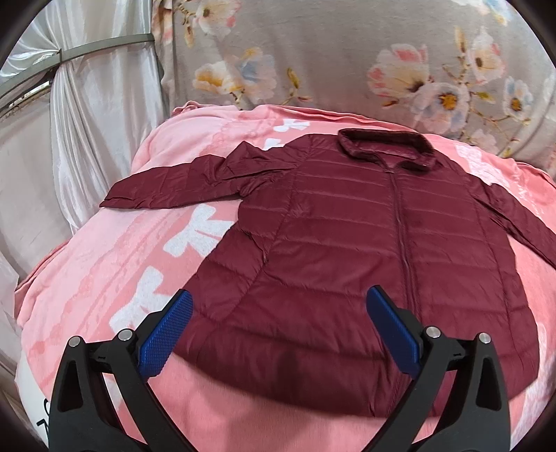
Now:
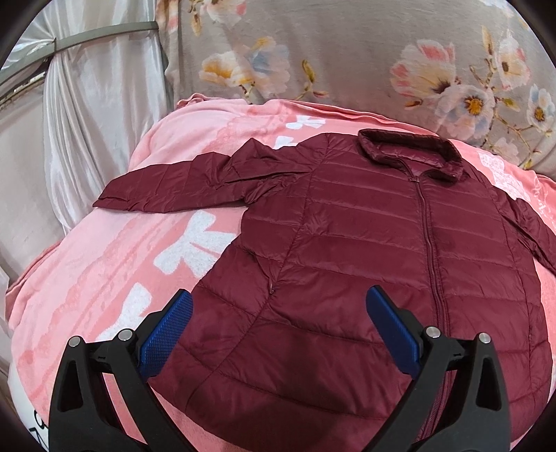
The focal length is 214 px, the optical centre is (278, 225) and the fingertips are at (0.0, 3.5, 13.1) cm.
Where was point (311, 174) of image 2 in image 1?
[296, 170]
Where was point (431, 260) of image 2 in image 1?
[400, 235]
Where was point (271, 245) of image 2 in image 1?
[264, 226]
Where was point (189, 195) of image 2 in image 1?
[191, 192]
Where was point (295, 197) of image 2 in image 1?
[283, 189]
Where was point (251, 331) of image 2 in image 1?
[249, 291]
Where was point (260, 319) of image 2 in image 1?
[257, 281]
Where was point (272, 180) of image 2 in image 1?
[262, 176]
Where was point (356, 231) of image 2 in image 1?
[334, 214]
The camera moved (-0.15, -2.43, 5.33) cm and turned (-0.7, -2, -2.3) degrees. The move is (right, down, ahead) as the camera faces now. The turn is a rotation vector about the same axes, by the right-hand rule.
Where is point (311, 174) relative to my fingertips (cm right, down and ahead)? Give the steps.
Same point in image 1: (296, 170)
Lens distortion: small
Corrected for the turn = (296, 170) rotated by (0.7, 2, 2.3) degrees = (306, 168)
Parallax in y = 168 - 174 = -6 px, too small to triangulate
Estimated depth ≈ 34.7 cm
Right of the camera ≈ 5.6 cm
Down from the camera ≈ -8.6 cm
From the fingertips = (right, down, depth) - fingertips = (5.6, -8.6, 34.7) - (0.0, 3.5, 13.1) = (5.6, -12.1, 21.6) cm
Between the fingers? no
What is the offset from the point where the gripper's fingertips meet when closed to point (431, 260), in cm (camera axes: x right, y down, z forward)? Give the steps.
Same point in image 1: (400, 235)
Lens distortion: too large to triangulate
Estimated depth ≈ 20.1 cm
Right of the camera ≈ 17.9 cm
Down from the camera ≈ 4.0 cm
From the fingertips = (right, down, depth) - fingertips = (17.9, 4.0, 20.1) - (0.0, 3.5, 13.1) = (17.9, 0.5, 7.0) cm
Between the fingers? no
